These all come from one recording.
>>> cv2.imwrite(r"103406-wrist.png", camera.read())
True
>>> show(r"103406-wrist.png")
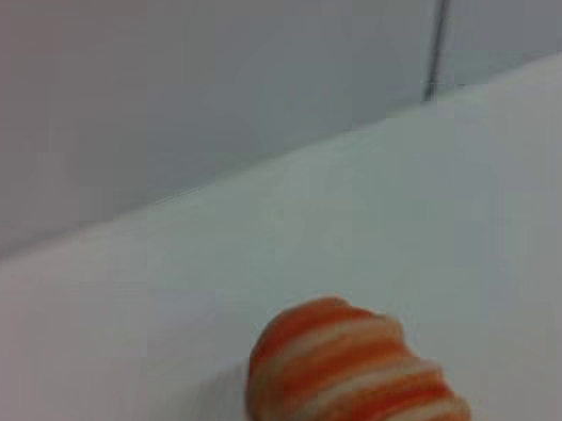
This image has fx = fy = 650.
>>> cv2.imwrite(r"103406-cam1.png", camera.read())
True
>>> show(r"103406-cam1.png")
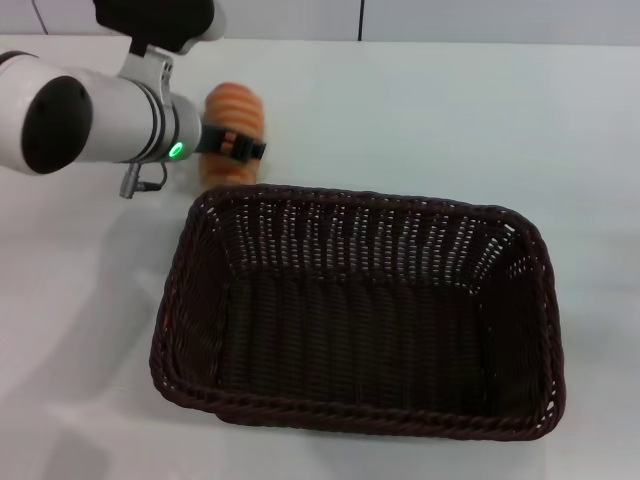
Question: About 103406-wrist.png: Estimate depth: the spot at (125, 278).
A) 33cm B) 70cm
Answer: A)

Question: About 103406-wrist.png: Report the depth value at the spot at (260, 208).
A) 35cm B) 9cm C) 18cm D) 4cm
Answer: A)

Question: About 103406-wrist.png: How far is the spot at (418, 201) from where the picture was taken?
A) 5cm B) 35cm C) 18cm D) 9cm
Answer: B)

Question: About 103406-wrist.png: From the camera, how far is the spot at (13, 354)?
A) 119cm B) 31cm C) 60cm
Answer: B)

